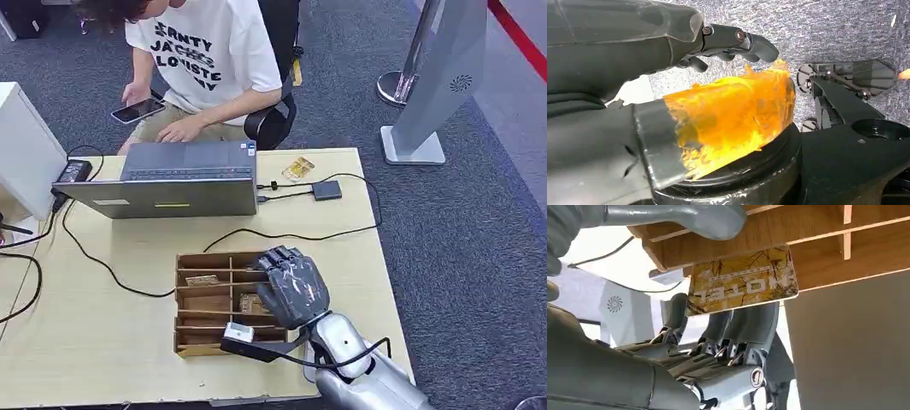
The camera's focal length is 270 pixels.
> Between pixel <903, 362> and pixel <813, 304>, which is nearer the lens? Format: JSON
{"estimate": "pixel <903, 362>"}
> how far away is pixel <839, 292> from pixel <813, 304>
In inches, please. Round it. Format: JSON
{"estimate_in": 1}
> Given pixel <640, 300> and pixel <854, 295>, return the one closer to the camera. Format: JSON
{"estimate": "pixel <854, 295>"}
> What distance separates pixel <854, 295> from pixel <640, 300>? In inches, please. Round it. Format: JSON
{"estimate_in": 42}
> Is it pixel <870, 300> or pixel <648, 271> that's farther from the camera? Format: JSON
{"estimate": "pixel <648, 271>"}
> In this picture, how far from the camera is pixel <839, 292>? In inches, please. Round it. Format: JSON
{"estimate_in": 11}
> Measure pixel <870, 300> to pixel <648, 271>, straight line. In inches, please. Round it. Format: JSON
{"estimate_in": 14}
